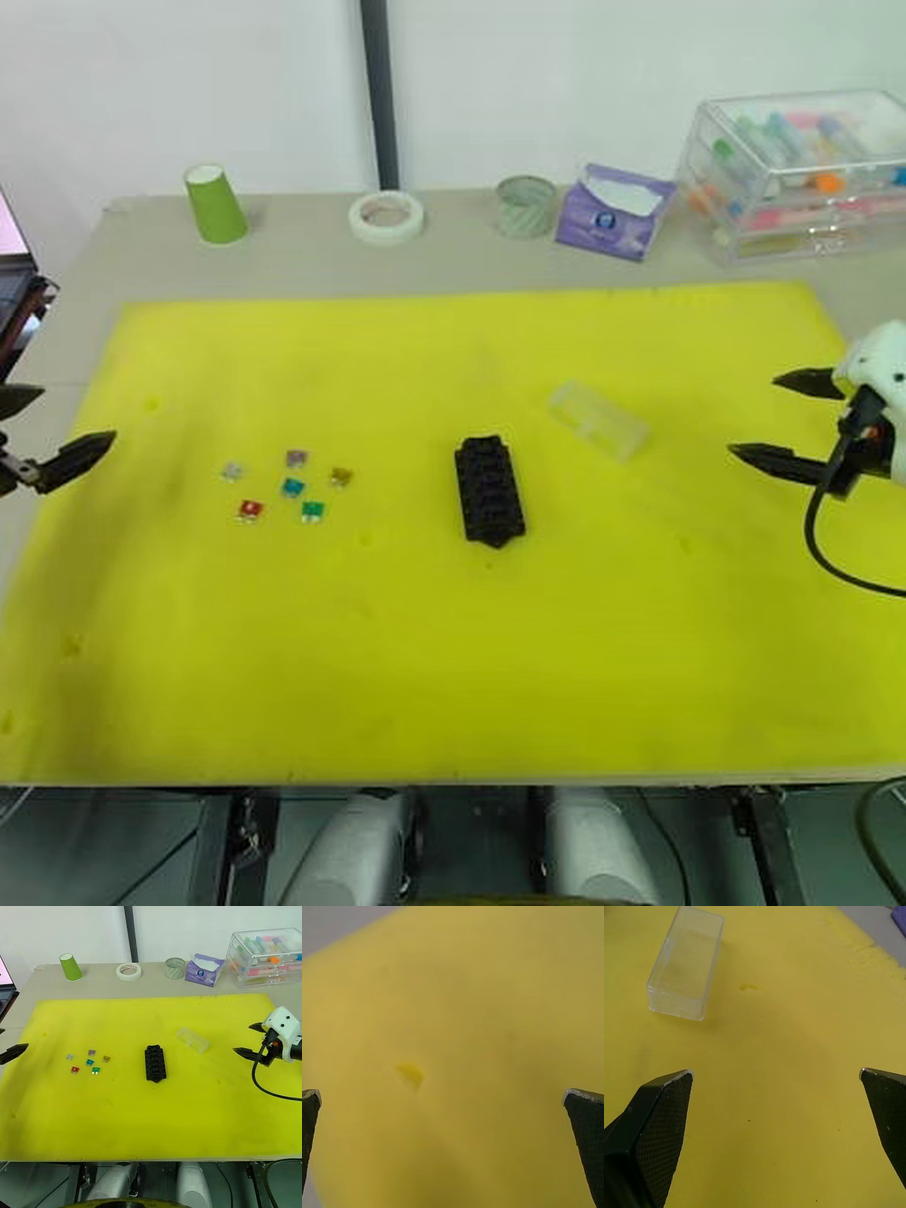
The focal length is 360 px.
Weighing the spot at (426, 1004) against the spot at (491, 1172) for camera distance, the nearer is the spot at (491, 1172).
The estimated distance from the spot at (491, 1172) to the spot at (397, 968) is 18.2 cm.
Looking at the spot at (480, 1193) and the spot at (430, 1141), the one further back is the spot at (430, 1141).
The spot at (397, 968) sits 27.8 cm from the camera.
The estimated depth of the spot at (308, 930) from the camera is 38.6 cm.
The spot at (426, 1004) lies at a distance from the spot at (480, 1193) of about 13.6 cm.
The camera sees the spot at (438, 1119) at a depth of 18.3 cm.
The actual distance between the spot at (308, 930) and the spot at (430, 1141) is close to 32.0 cm.
